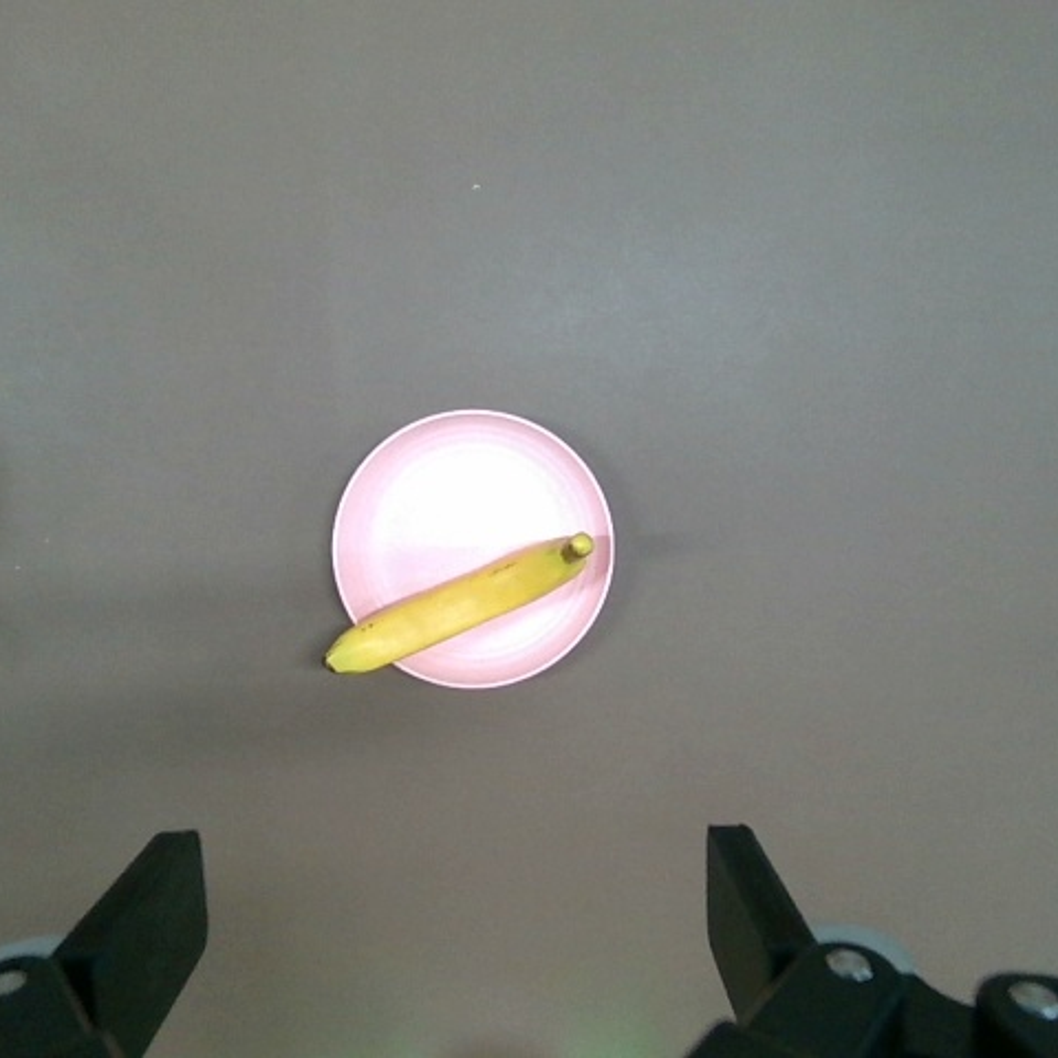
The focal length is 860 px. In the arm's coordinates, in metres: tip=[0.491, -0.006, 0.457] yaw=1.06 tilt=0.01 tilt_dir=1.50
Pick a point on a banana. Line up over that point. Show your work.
Banana: at (494, 589)
Where the gripper would land: (484, 546)
Error right in the image ~ 0.006 m
Error up in the image ~ -0.024 m
Image right, in the arm's axes = (cos(yaw), sin(yaw)) = (cos(1.06), sin(1.06)) = (0.489, 0.872)
Image up, in the arm's axes = (-sin(yaw), cos(yaw)) = (-0.872, 0.489)
Move = error right * image right + error up * image up = 0.006 * (0.489, 0.872) + (-0.024) * (-0.872, 0.489) = (0.024, -0.007) m
Target = tip + move = (0.491, -0.006) + (0.024, -0.007) = (0.515, -0.013) m
Distance to move = sqrt(0.024**2 + (-0.007)**2) = 0.025 m
Lined up to begin with (within 0.02 m)? 0.025 >= 0.02, so no
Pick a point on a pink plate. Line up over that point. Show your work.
Pink plate: at (455, 490)
Where the gripper would land: (484, 546)
Error right in the image ~ -0.020 m
Error up in the image ~ 0.040 m
Image right, in the arm's axes = (cos(yaw), sin(yaw)) = (cos(1.06), sin(1.06)) = (0.489, 0.872)
Image up, in the arm's axes = (-sin(yaw), cos(yaw)) = (-0.872, 0.489)
Move = error right * image right + error up * image up = -0.020 * (0.489, 0.872) + 0.040 * (-0.872, 0.489) = (-0.045, 0.002) m
Target = tip + move = (0.491, -0.006) + (-0.045, 0.002) = (0.446, -0.004) m
Distance to move = sqrt((-0.045)**2 + 0.002**2) = 0.045 m
Lined up to begin with (within 0.02 m)? 0.045 >= 0.02, so no
